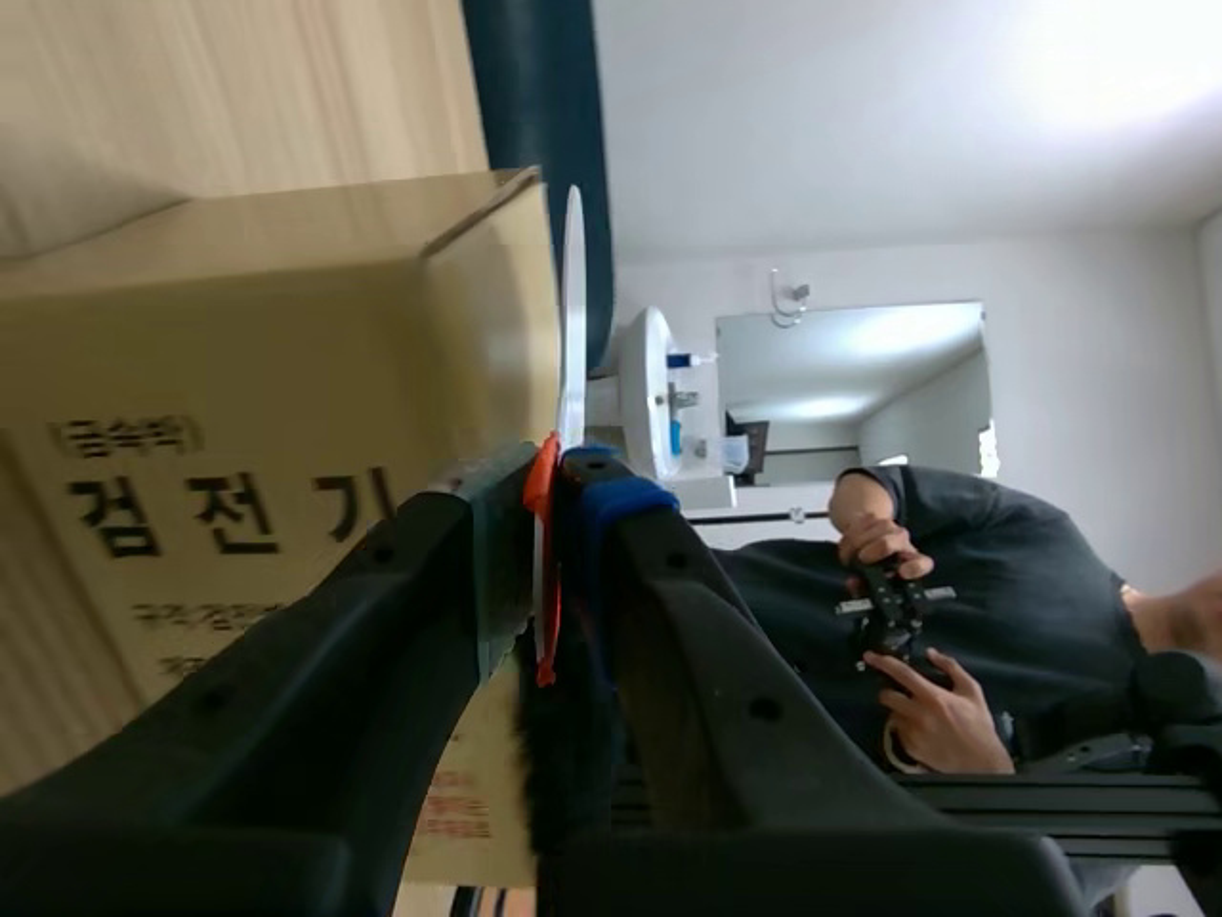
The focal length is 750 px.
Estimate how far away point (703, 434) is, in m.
2.646
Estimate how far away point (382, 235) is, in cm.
14.4
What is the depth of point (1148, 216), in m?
2.463
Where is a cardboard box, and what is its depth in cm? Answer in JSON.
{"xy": [239, 373], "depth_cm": 13.9}
